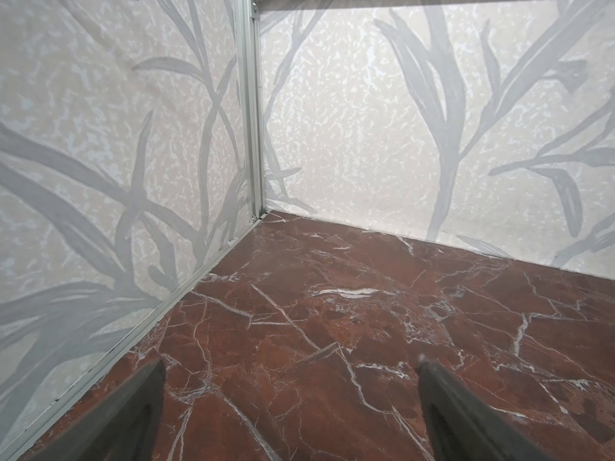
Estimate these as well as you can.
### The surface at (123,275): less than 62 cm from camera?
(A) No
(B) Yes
(B) Yes

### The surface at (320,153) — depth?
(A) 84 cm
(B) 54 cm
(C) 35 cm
(B) 54 cm

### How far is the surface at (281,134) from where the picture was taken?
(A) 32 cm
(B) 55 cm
(B) 55 cm

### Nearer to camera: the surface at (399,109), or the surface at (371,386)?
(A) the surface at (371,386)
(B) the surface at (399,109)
(A) the surface at (371,386)

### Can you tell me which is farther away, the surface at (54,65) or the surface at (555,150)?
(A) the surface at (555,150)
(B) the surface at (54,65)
(A) the surface at (555,150)

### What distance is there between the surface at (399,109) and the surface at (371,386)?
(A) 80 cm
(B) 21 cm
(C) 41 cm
(C) 41 cm

